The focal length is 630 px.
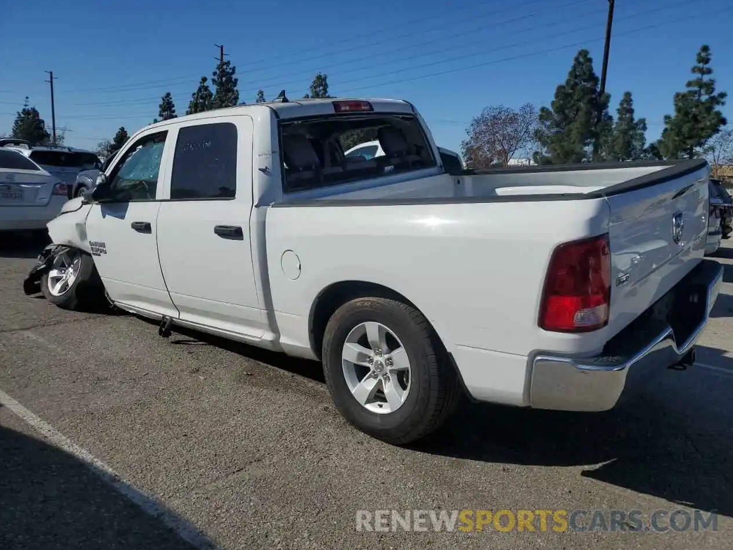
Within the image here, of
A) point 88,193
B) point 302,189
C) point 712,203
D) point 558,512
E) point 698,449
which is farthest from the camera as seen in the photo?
point 712,203

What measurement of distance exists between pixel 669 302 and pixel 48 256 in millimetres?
5811

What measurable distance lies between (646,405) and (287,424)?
230cm

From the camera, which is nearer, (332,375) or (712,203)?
(332,375)

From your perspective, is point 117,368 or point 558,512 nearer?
point 558,512

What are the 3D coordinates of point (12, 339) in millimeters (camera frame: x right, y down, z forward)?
(-3043, 553, 5440)

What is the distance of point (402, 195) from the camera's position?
15.2 feet

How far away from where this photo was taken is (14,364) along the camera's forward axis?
480cm

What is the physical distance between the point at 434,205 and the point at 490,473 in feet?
4.58

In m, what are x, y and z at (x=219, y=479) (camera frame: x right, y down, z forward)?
(-0.74, 1.02, 3.17)

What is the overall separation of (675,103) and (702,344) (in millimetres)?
33601

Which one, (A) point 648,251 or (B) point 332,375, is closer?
(A) point 648,251

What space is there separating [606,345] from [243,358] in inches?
116

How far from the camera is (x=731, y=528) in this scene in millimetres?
2781

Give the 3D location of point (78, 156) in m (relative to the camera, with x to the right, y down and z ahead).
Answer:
(-5.53, -2.27, 12.14)

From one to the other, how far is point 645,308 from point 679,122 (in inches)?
1416

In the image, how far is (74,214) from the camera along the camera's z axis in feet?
19.1

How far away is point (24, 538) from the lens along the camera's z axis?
8.77 feet

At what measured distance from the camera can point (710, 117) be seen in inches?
1319

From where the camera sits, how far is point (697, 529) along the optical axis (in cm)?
278

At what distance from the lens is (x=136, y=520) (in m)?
2.81

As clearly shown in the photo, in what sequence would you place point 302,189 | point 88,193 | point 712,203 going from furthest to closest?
point 712,203, point 88,193, point 302,189

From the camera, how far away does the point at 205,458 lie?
3.38 m
